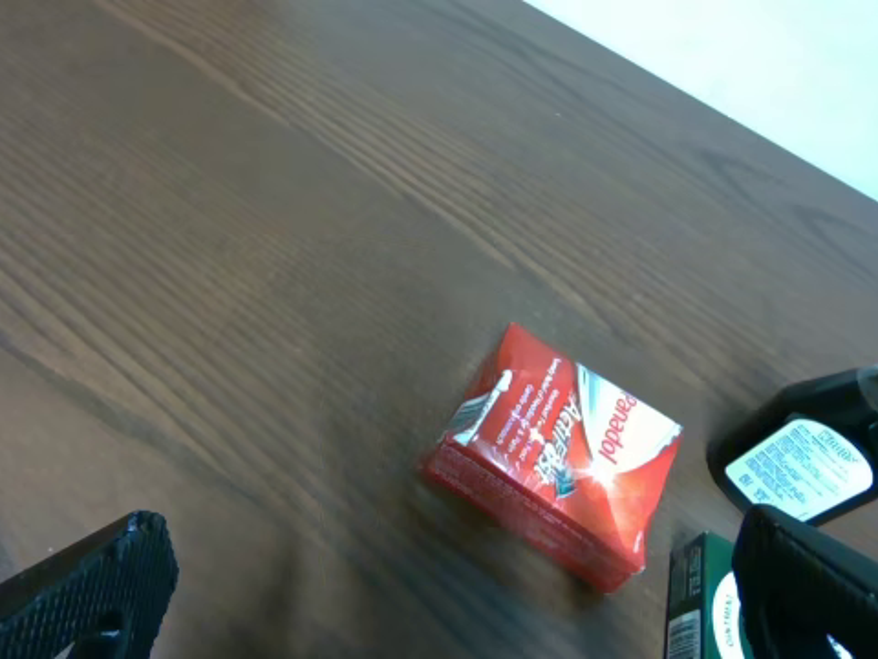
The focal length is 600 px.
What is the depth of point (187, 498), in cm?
20.4
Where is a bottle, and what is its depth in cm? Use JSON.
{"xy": [824, 449], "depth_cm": 22.9}
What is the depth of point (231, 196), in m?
0.299
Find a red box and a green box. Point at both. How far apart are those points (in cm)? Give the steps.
Red box: at (555, 451), depth ≈ 21.9 cm
Green box: at (705, 625), depth ≈ 20.4 cm
Offset across the image ≈ 7.6 cm
Depth offset = 21.9 − 20.4 = 1.5 cm
Distance = √(offset across the image² + depth offset²) = √(7.6² + 1.5²) = 7.7 cm
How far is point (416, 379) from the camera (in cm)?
26.2
